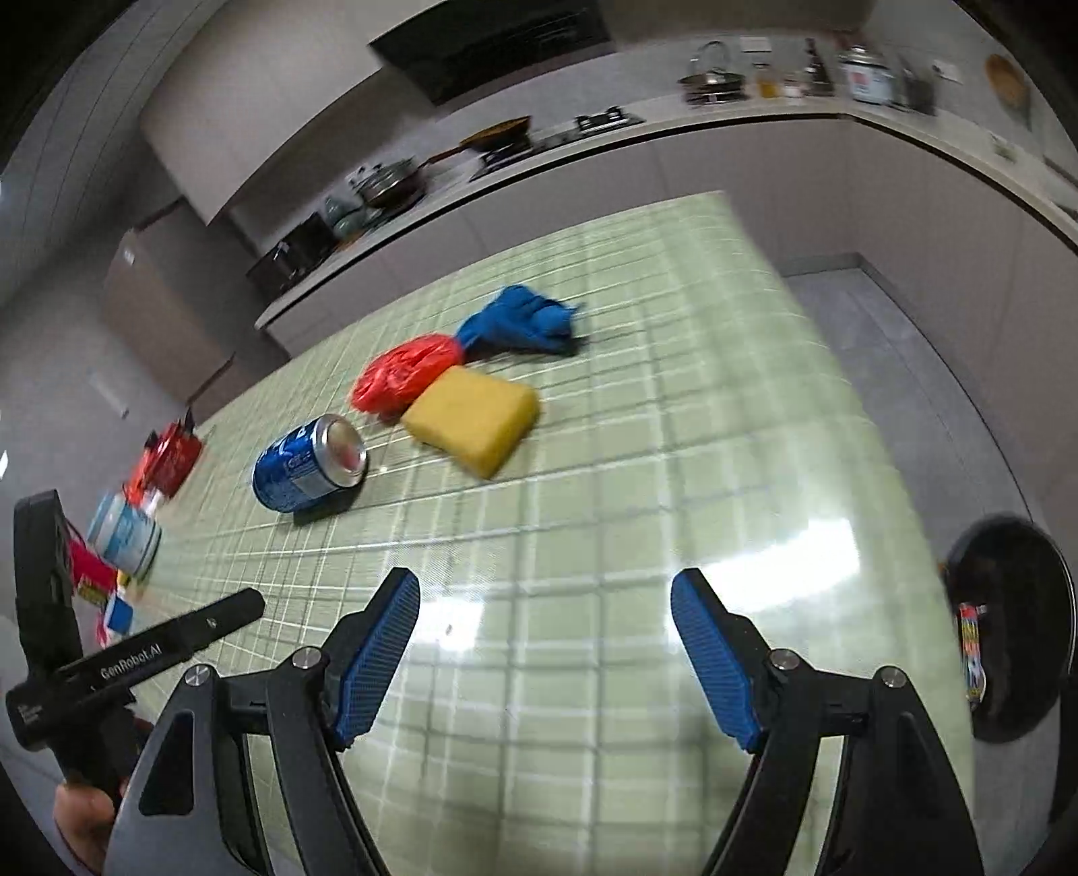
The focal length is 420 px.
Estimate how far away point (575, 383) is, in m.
0.290
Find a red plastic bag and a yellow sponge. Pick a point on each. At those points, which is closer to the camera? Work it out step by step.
Red plastic bag: pixel (405, 369), depth ≈ 33.2 cm
Yellow sponge: pixel (473, 415), depth ≈ 27.8 cm
Depths: 27.8 < 33.2
Closer: yellow sponge
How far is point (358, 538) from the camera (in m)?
0.290
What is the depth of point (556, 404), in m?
0.285
